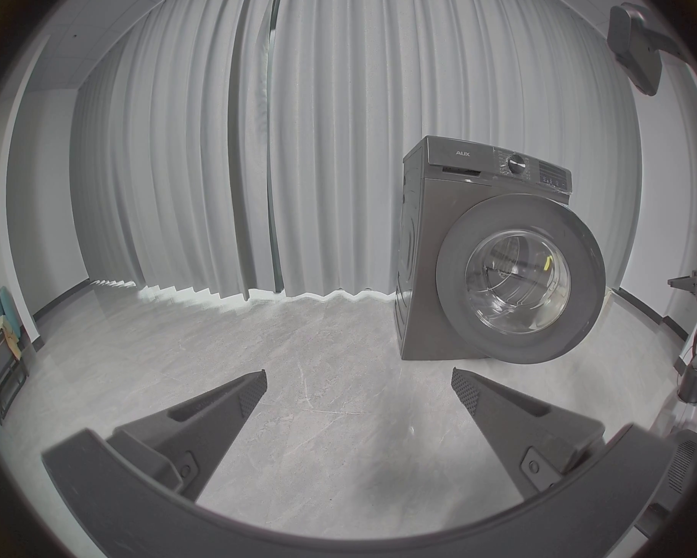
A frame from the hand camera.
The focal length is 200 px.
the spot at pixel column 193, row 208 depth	94.5 cm.
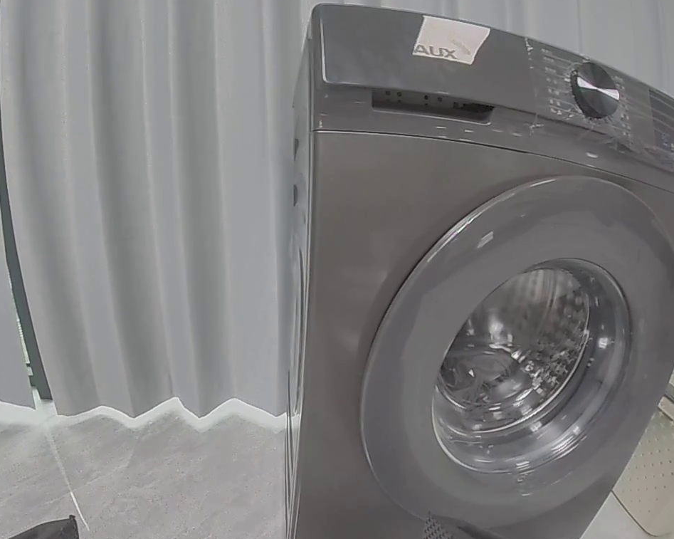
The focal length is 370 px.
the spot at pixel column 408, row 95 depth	33.5 cm.
